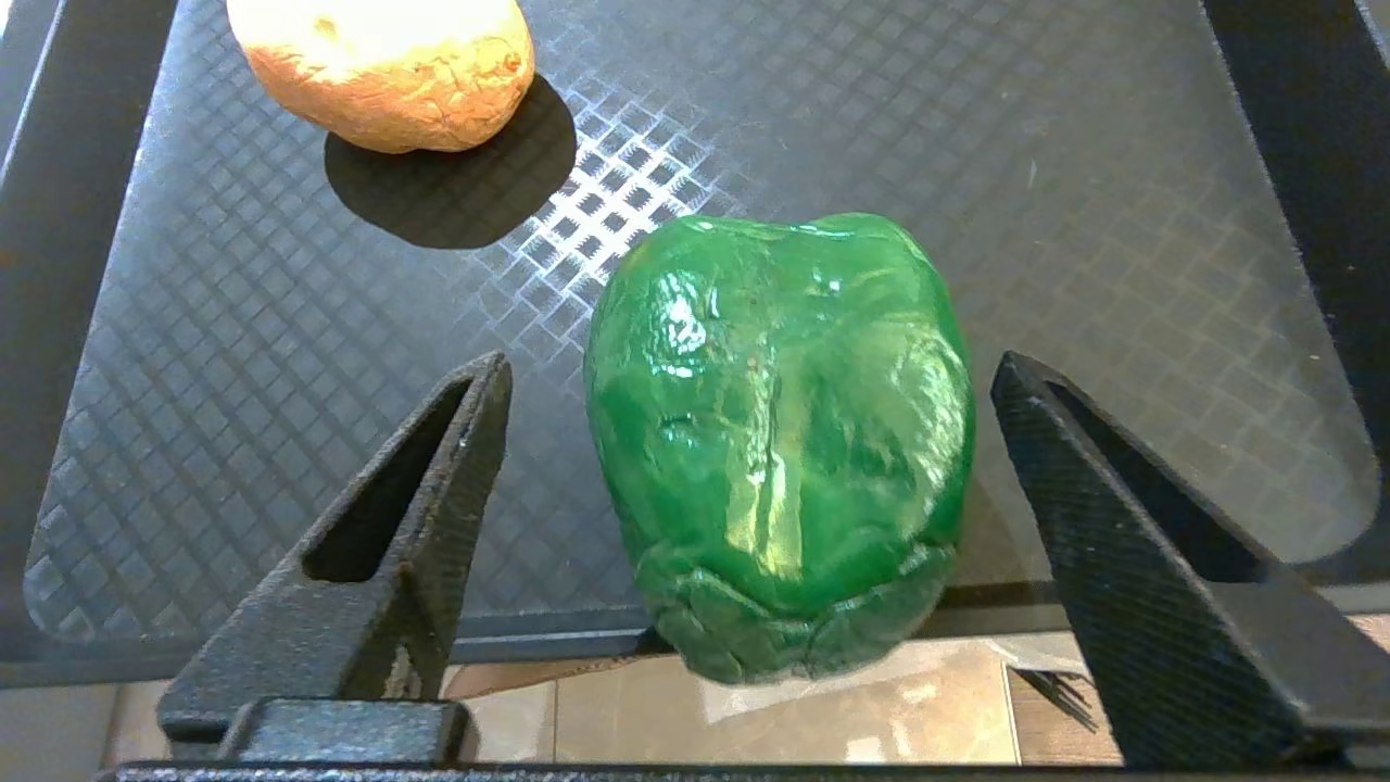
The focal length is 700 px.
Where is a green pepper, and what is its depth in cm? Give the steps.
Location: (781, 436)
Opposite edges: (764, 223), (803, 676)
Apparent size = √((803 − 764)² + (676 − 223)²) = 455 px
True size ≈ 8.3 cm
Distance from the camera = focal length × true size / apparent size = 700 × 8.3 / 455 = 12.8 cm
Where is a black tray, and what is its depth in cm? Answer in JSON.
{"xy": [270, 357], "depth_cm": 22.4}
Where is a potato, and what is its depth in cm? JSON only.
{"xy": [383, 66], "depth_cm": 19.7}
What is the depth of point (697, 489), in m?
0.12
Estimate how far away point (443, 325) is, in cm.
21.6
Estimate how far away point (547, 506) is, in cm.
18.8
